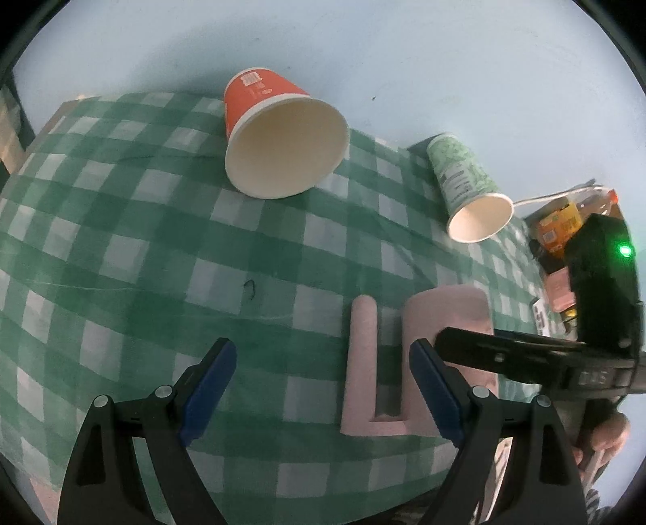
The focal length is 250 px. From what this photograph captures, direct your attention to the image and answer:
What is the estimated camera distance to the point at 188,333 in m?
0.131

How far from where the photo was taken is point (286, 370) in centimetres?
14.7

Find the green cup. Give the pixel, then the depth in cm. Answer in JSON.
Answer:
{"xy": [464, 174], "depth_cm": 22.4}

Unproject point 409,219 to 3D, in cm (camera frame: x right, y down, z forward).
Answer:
(9.2, -5.4, 24.3)

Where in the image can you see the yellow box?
(559, 226)

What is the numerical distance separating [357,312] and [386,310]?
34 millimetres

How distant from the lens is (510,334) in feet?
0.519

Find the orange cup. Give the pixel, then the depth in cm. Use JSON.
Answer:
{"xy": [263, 105], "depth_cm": 11.4}

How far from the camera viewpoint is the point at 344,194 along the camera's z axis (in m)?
0.218

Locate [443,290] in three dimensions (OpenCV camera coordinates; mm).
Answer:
(81, 13, 149)

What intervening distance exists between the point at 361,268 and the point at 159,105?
0.265 metres

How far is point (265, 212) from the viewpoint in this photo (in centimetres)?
18.0

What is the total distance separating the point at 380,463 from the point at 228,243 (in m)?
0.199

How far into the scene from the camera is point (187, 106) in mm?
187

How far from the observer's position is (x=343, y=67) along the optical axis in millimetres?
194

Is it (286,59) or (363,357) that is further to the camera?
(286,59)

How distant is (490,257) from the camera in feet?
0.967

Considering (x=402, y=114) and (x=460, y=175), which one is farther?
(x=402, y=114)

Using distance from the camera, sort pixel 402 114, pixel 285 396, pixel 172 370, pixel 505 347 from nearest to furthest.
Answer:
pixel 505 347 < pixel 172 370 < pixel 285 396 < pixel 402 114

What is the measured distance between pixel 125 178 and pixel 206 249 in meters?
0.100
